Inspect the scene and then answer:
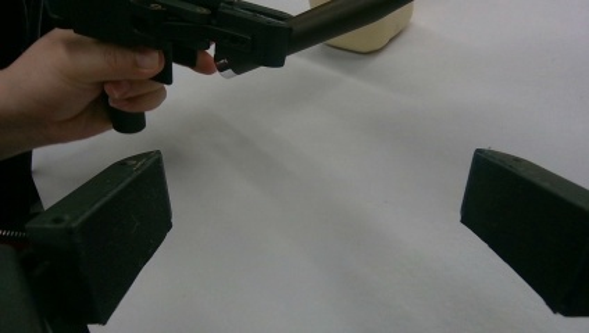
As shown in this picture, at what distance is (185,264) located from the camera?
0.202m

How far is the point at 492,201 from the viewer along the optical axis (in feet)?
0.252

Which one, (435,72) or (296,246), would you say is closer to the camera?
(296,246)

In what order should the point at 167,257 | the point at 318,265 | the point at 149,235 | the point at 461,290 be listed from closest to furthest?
the point at 149,235 < the point at 461,290 < the point at 318,265 < the point at 167,257

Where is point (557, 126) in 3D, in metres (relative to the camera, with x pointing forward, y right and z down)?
(0.200, 0.176, -0.026)

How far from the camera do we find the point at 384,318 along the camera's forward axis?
154 millimetres

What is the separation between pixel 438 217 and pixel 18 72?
27.5 cm

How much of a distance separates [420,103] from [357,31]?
96mm

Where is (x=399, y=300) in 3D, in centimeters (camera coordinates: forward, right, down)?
(15.8, 5.5, 7.1)

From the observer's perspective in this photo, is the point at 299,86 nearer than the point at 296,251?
No

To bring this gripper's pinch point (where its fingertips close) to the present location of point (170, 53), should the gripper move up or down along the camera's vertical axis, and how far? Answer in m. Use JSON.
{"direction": "up", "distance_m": 0.075}

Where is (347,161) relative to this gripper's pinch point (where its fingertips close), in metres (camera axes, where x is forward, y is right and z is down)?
(0.112, 0.031, -0.010)

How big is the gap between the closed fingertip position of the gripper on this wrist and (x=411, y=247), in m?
0.094

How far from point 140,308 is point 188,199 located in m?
0.082

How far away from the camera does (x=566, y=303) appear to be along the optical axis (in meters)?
0.064

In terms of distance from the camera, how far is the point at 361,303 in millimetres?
161

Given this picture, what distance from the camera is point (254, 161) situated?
0.810 ft

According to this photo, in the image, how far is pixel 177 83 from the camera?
1.177 ft

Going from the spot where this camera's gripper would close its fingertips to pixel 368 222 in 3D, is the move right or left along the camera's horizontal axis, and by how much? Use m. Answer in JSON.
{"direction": "right", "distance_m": 0.038}

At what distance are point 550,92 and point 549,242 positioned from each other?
21.5 cm

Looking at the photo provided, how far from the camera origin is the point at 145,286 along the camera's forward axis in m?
0.199

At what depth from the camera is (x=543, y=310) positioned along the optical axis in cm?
14.0

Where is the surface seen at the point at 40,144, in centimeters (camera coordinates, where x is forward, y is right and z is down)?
(22.7, -19.2, -1.6)

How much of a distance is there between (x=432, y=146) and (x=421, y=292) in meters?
0.104

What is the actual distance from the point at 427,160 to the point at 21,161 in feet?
1.244

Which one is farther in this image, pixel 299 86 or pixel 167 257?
pixel 299 86

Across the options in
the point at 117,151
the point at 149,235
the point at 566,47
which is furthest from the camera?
the point at 117,151
